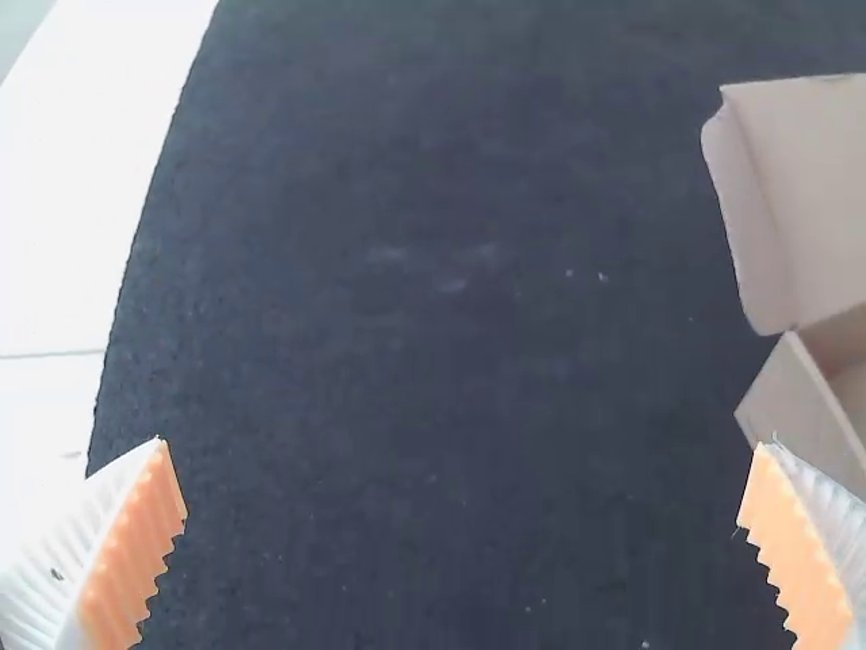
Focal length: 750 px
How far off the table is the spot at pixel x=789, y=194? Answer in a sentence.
The spot at pixel x=789, y=194 is 12.0 cm above the table.
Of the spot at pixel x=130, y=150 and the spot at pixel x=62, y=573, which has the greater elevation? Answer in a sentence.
The one that's higher is the spot at pixel x=62, y=573.
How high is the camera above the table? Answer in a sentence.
The lens's height over the table is 35.2 cm.
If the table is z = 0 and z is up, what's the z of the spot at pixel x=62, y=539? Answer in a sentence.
Relative to the table, the height of the spot at pixel x=62, y=539 is 25.6 cm.
